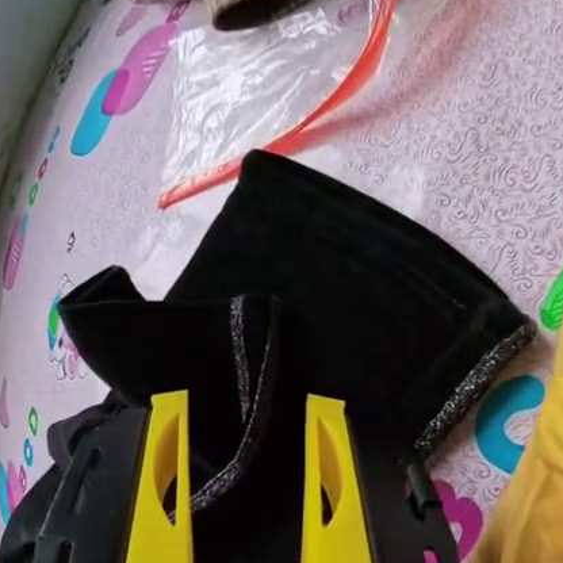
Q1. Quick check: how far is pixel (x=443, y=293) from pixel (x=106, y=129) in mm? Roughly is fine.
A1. around 545mm

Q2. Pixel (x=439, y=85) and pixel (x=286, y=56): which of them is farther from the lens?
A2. pixel (x=286, y=56)

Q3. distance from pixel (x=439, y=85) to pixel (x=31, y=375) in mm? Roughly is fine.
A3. around 688mm

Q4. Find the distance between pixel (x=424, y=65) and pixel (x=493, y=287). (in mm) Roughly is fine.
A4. around 166mm

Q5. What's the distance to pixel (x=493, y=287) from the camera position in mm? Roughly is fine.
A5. around 188mm

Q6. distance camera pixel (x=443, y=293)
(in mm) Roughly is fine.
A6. around 193mm

